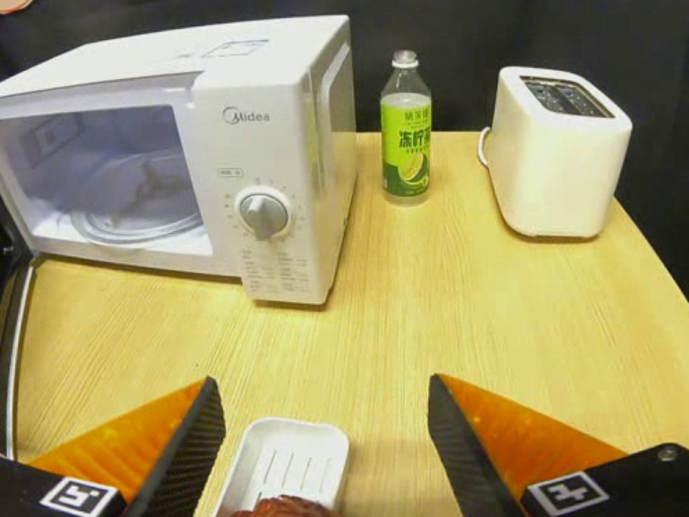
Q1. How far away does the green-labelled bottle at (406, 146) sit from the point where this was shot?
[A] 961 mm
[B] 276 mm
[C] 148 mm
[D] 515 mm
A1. [D]

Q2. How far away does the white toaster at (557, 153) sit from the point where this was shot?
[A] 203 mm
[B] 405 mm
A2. [B]

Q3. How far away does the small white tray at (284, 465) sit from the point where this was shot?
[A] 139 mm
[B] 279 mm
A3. [B]

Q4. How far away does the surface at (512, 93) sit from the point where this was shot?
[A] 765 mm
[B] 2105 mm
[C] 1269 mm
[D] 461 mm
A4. [D]

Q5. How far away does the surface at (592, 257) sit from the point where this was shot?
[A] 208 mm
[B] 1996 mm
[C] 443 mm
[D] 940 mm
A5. [C]

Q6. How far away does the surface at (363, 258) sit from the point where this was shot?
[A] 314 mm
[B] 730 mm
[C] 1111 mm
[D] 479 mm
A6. [D]

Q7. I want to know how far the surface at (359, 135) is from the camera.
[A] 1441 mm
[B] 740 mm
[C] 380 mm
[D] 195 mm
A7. [B]

